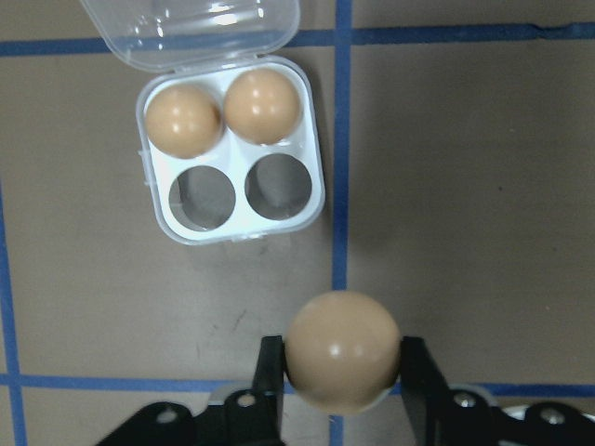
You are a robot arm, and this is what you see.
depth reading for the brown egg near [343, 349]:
13cm
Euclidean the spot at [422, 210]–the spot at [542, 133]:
9cm
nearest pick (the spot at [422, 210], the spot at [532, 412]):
the spot at [532, 412]
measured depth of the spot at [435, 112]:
27cm
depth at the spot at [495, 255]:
28cm
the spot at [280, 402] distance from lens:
13cm
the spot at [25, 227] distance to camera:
30cm
